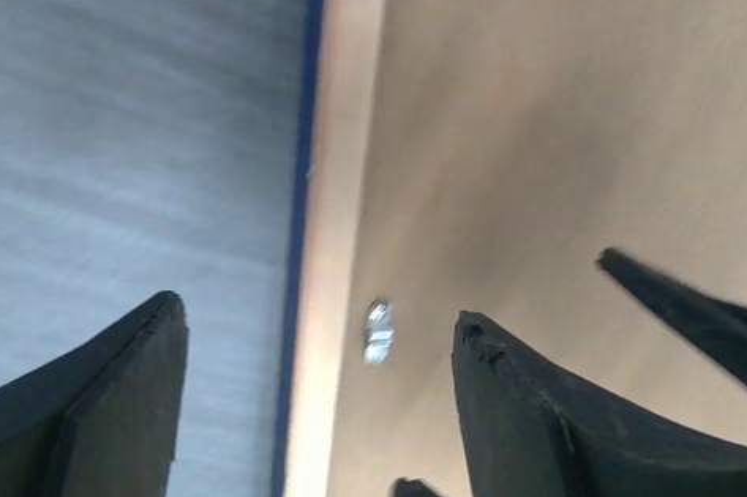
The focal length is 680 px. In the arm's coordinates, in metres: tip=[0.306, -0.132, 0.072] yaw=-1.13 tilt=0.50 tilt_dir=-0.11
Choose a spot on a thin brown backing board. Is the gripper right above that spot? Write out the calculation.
Thin brown backing board: at (686, 109)
Where the gripper would land: (264, 210)
Gap right in the image ≈ 0.141 m
Gap up in the image ≈ 0.022 m
Image right, in the arm's axes = (cos(yaw), sin(yaw)) = (cos(-1.13), sin(-1.13)) = (0.427, -0.904)
Image up, in the arm's axes = (-sin(yaw), cos(yaw)) = (0.904, 0.427)
Move = gap right × image right + gap up × image up = 0.141 × (0.427, -0.904) + 0.022 × (0.904, 0.427) = (0.080, -0.118) m
Goal = tip + move = (0.306, -0.132) + (0.080, -0.118) = (0.386, -0.250) m
Length of the move = √(0.080² + (-0.118)²) = 0.143 m
Lined up (within 0.02 m)? 0.143 ≥ 0.02, so no
